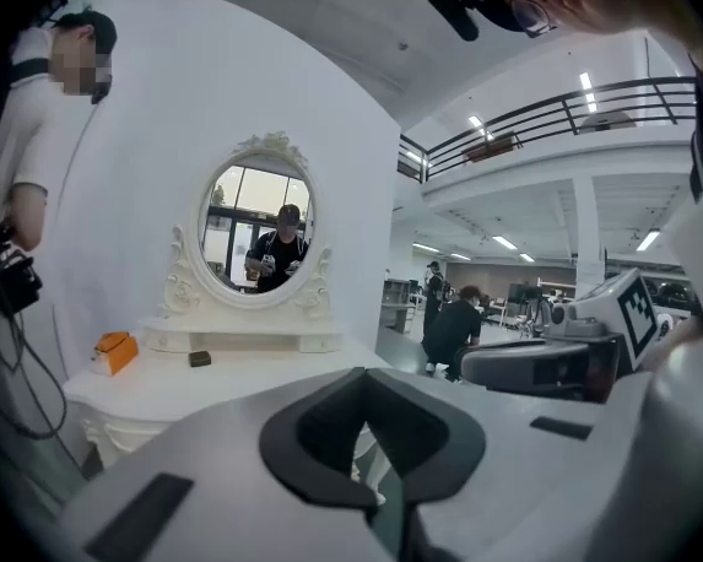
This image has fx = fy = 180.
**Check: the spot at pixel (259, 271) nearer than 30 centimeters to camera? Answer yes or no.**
No

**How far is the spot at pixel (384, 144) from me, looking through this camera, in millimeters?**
Approximately 811 millimeters

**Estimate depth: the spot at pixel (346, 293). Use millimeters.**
Approximately 860 millimeters

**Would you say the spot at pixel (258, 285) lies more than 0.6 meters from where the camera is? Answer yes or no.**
Yes

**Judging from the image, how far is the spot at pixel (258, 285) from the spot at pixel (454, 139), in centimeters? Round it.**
Approximately 390 centimeters

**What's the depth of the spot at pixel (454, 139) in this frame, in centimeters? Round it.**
Approximately 258 centimeters

